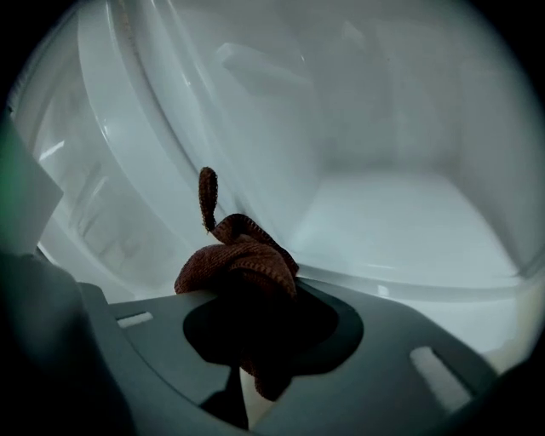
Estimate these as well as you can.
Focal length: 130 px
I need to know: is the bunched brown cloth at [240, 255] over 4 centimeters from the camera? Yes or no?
yes
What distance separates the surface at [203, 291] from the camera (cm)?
7.0 centimeters.
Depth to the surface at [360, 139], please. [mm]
135 millimeters.
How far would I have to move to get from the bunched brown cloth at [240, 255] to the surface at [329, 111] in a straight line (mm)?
Around 191 millimeters, point to point.
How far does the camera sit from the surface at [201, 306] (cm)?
Its depth is about 5.4 centimeters.
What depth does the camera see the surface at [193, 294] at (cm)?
Somewhere near 6.4 centimeters.
